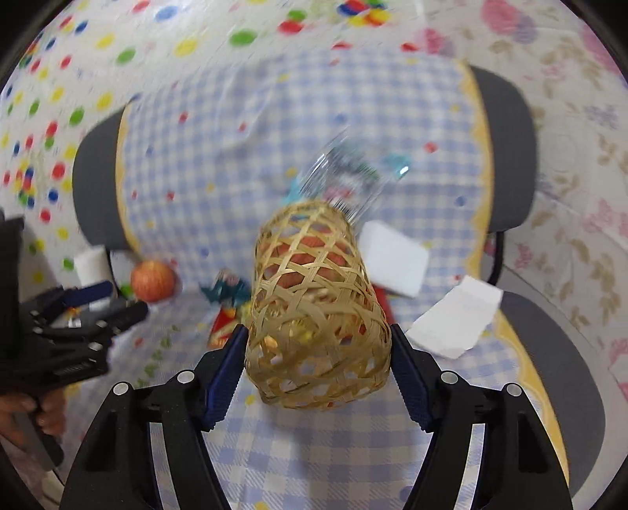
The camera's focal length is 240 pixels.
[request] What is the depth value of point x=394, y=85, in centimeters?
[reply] 24.1
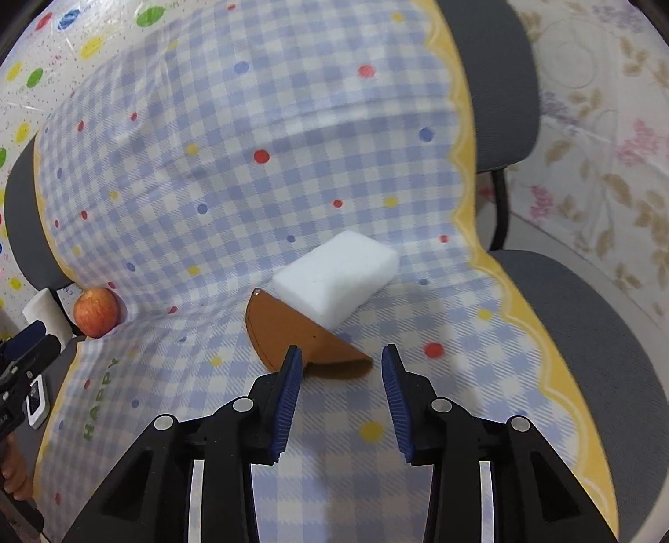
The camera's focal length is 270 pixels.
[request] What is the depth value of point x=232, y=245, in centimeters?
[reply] 29.5
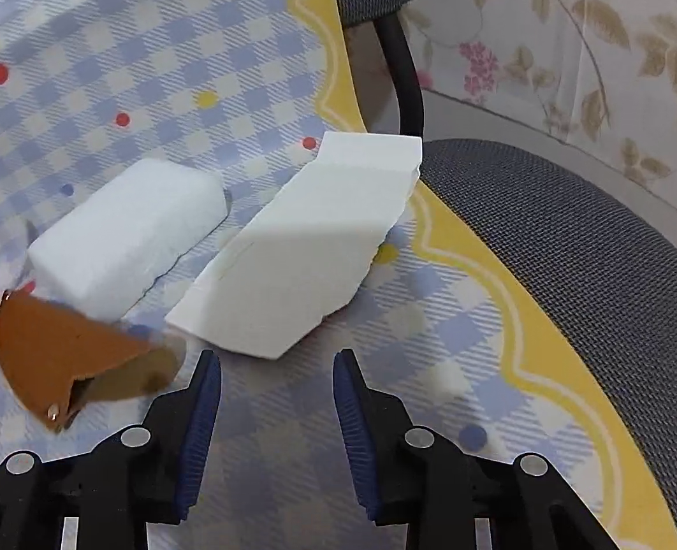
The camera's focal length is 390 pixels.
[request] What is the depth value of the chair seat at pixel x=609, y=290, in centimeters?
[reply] 14.5
